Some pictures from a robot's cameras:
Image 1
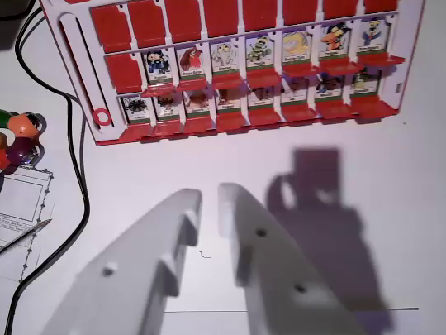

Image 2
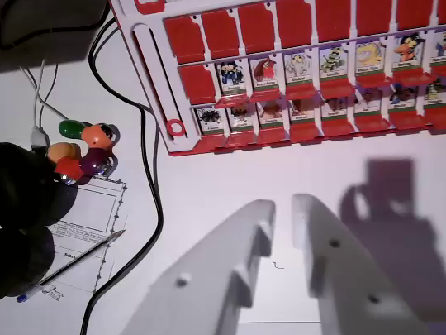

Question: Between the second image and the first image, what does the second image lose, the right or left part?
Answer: right

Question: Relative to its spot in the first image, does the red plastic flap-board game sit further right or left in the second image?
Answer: right

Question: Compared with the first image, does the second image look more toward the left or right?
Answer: left

